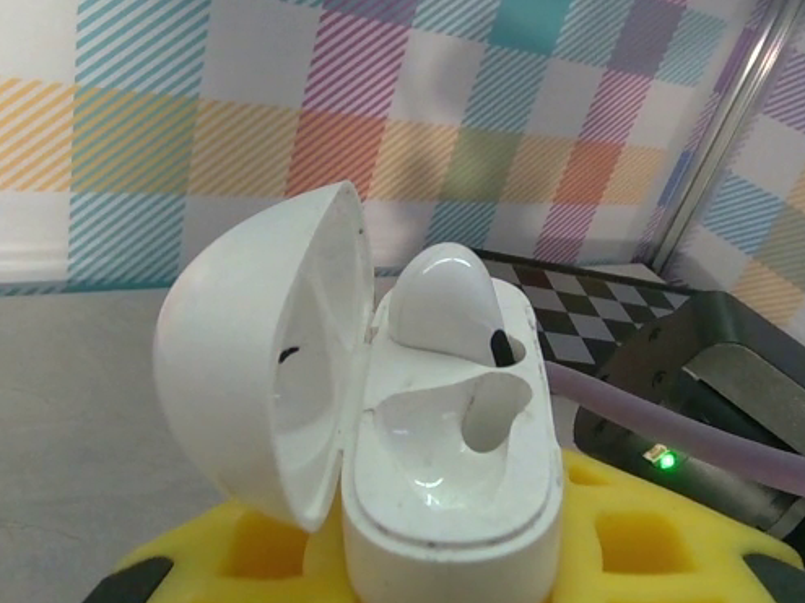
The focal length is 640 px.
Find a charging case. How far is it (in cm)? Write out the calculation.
Pixel: (290, 394)
Endpoints: (218, 240), (555, 573)
Apparent size = sqrt((555 - 218)^2 + (573 - 240)^2) = 474 px
True size ≈ 4.5 cm
Distance from the camera = focal length * true size / apparent size = 640 * 4.5 / 474 = 6.1 cm
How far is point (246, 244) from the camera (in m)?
0.06
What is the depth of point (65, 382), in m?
0.44
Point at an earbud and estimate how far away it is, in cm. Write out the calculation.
Pixel: (446, 312)
Endpoints: (447, 352), (471, 251)
Apparent size = sqrt((471 - 447)^2 + (352 - 251)^2) = 104 px
True size ≈ 1.3 cm
Distance from the camera = focal length * true size / apparent size = 640 * 1.3 / 104 = 8.0 cm
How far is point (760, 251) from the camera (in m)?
0.87
